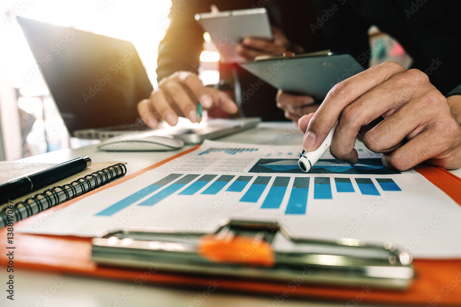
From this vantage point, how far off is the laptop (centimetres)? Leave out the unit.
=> 49.9
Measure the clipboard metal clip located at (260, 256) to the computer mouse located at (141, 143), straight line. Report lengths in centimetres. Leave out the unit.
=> 24.0
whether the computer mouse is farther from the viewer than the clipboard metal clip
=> Yep
